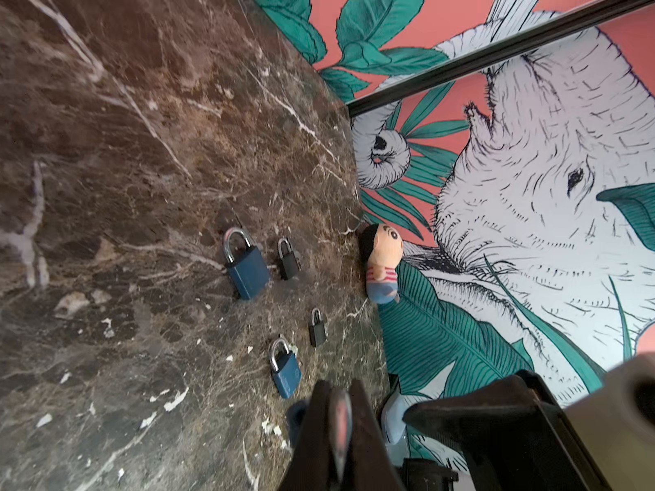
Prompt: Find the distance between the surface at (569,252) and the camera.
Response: 23.4 in

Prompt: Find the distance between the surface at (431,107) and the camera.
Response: 28.3 in

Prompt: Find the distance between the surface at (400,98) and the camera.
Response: 29.3 in

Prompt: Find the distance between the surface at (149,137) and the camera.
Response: 9.3 in

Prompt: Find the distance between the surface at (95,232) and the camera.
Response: 7.6 in

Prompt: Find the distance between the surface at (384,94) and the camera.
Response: 29.5 in

